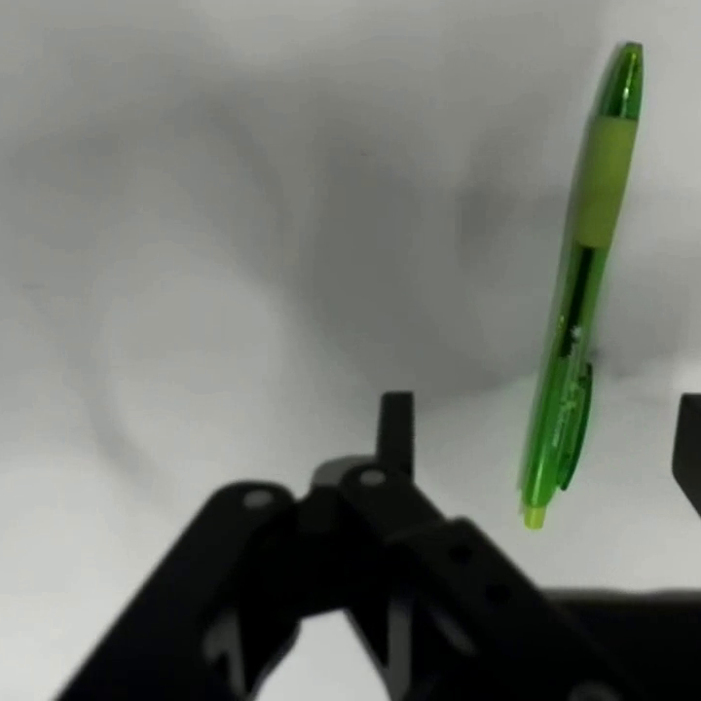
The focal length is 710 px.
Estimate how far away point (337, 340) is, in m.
0.206
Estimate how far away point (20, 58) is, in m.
0.181
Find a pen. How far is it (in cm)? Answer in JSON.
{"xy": [579, 290], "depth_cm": 18.9}
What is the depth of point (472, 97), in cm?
17.8
